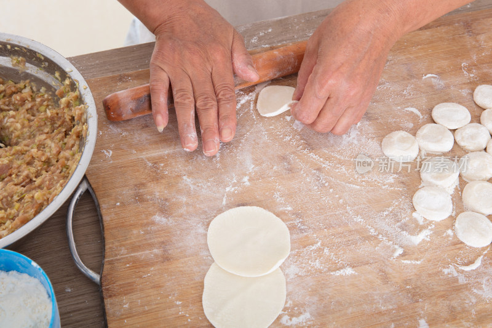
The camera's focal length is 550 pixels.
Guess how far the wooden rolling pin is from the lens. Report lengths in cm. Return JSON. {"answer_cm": 49.1}
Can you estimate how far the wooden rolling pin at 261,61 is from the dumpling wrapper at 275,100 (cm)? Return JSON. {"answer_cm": 3.7}
